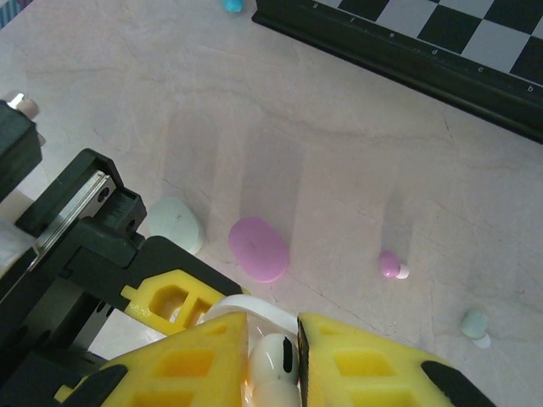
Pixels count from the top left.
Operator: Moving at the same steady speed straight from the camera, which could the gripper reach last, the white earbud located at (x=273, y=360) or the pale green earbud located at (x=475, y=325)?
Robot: the pale green earbud
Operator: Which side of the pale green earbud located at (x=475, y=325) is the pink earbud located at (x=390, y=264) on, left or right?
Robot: left
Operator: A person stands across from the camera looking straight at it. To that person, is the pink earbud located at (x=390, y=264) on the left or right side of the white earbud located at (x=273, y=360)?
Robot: left
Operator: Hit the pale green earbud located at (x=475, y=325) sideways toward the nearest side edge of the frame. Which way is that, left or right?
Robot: right
